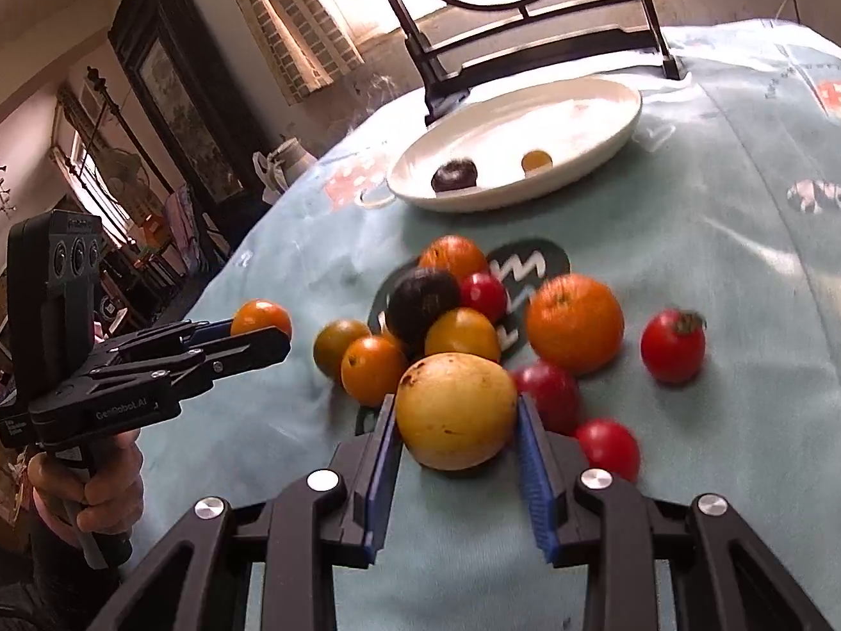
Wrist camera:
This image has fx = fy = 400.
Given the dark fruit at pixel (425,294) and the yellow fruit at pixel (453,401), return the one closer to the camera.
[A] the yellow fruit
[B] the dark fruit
A
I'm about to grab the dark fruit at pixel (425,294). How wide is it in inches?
1 in
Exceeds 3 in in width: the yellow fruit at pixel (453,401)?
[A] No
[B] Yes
A
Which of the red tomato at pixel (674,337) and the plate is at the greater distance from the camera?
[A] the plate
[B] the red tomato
A
